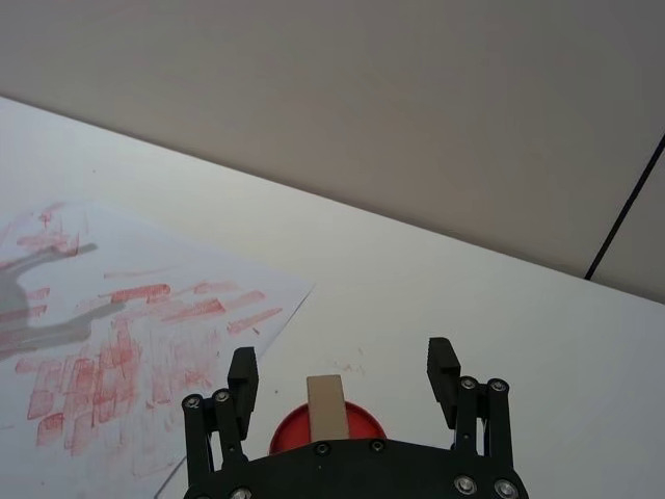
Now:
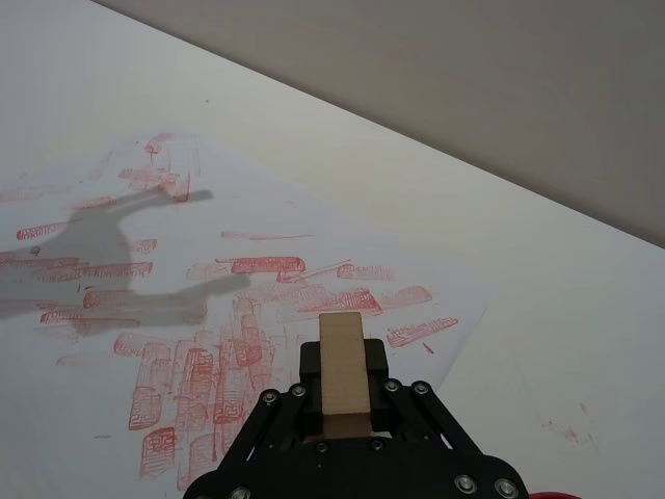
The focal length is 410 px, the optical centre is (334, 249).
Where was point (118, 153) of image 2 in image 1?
[16, 224]
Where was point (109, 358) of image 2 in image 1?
[11, 376]
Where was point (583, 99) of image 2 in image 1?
[372, 137]
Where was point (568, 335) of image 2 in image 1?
[362, 306]
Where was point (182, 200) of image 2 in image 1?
[72, 254]
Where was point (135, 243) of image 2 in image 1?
[31, 293]
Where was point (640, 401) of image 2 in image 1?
[403, 341]
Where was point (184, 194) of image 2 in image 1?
[74, 249]
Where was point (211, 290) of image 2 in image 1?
[94, 317]
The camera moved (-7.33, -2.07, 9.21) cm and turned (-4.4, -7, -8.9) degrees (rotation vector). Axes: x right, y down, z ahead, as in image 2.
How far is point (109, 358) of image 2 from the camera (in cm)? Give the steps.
Same point in image 1: (11, 376)
Lens distortion: small
Without the rotation = (11, 376) rotated by (4.4, 7, 8.9) degrees = (78, 291)
Parallax in y = 291 - 358 = -67 px
Pixels from centre = 291 - 249 = 42 px
Depth = (focal length × move down - pixels from centre × move ahead) / parallax = (410 × (-2.07) - 42 × 9.21) / (-67) = (-848.7 - 386.82) / (-67) = -1235.52 / (-67) = 18.4 cm
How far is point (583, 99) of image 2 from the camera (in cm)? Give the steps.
Same point in image 1: (372, 137)
Lens distortion: small
Without the rotation = (372, 137) rotated by (4.4, 7, 8.9) degrees = (445, 111)
Parallax in x = 445 - 583 = -138 px
Pixels from centre = 445 - 334 = 111 px
Depth = (focal length × move right - pixels from centre × move ahead) / parallax = (410 × (-7.33) - 111 × 9.21) / (-138) = (-3005.3 - 1022.31) / (-138) = -4027.61 / (-138) = 29.2 cm
